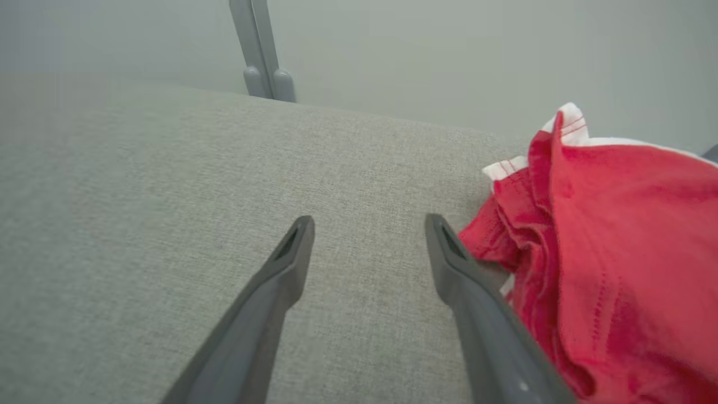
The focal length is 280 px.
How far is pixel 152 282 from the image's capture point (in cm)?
15.6

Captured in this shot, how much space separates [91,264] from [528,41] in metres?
0.62

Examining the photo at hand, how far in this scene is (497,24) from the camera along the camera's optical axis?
447mm

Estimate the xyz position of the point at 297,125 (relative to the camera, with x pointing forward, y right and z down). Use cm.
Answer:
(26.3, -5.8, -7.2)

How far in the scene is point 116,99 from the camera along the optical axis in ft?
0.91

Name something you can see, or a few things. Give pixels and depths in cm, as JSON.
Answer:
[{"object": "crumpled red-and-white garment", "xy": [611, 235], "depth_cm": 9.9}]

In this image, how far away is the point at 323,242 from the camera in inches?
7.05

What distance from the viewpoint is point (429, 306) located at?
0.16 m

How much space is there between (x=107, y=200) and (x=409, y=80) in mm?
514

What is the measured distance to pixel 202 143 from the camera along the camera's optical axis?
0.23m

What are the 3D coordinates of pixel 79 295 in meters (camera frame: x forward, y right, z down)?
(0.149, -0.157, 0.053)

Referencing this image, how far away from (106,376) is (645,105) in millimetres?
792

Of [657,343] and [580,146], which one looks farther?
[580,146]

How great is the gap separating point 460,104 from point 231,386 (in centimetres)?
61.1

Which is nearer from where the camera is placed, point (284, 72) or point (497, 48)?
point (497, 48)

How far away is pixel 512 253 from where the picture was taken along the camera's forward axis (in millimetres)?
151

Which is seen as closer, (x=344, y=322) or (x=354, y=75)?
(x=344, y=322)

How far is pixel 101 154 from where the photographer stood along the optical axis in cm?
22.0
